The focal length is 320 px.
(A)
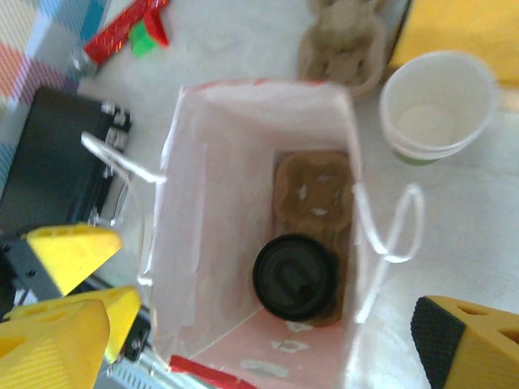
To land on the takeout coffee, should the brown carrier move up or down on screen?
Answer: down
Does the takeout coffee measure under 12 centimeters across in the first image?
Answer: yes
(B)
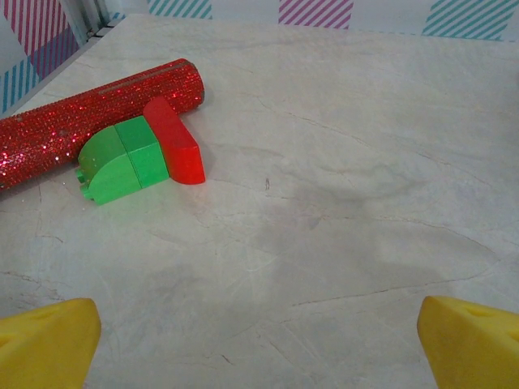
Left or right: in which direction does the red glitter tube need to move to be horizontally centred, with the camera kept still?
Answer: right
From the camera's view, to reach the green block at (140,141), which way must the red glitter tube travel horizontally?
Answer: right
